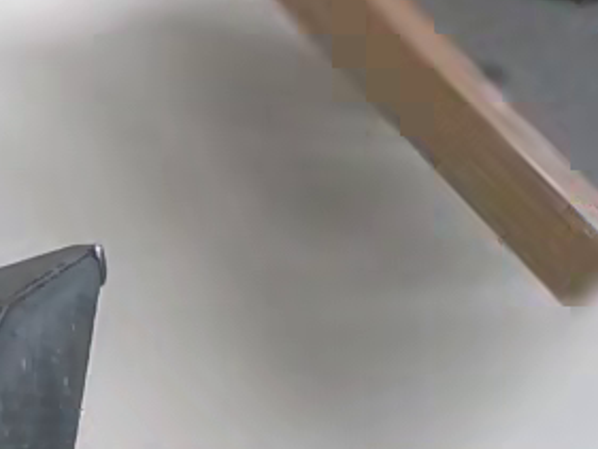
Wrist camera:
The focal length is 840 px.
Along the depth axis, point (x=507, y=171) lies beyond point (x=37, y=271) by eight centimetres.
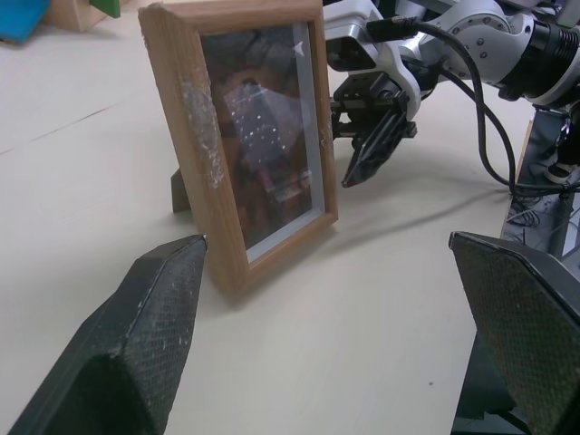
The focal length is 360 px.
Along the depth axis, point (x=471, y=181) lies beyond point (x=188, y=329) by twenty-seven centimetres.
